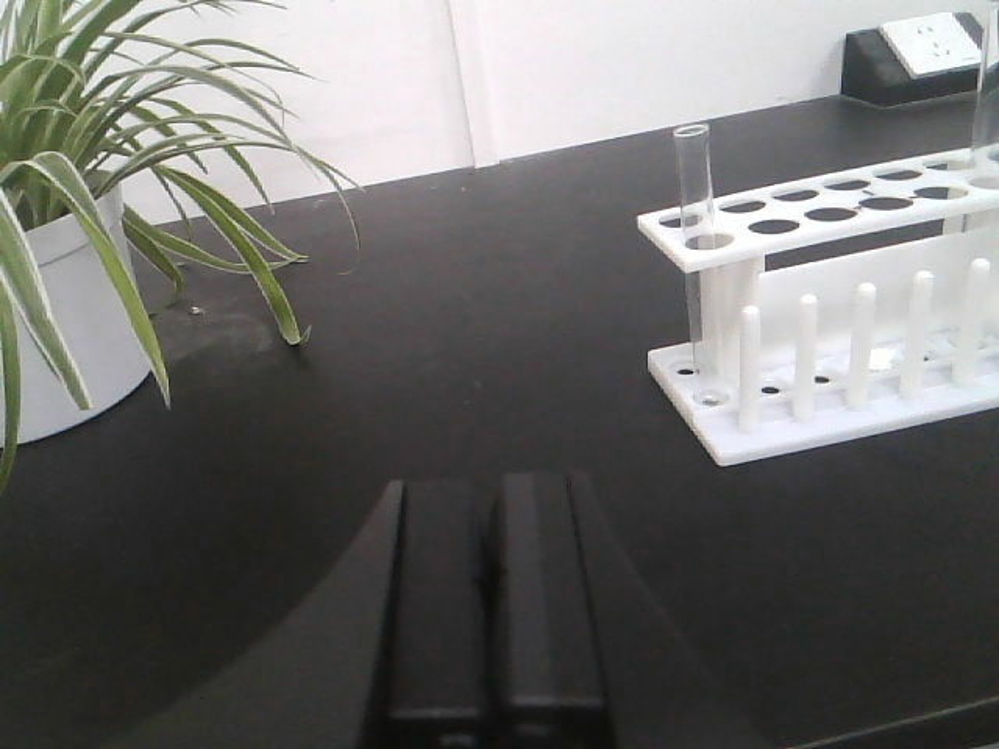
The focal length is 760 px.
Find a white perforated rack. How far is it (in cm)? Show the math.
Position in the image: (828, 375)
Opposite edges: (804, 180), (857, 436)
Size in pixels = √((857 - 804)² + (436 - 180)²) = 261 px
Actual size ≈ 14.0 cm
Depth = focal length · actual size / size in pixels = 760 · 14.0 / 261 = 40.8 cm
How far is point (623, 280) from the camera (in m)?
0.56
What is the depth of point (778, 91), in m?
0.93
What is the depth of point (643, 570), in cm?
31.4
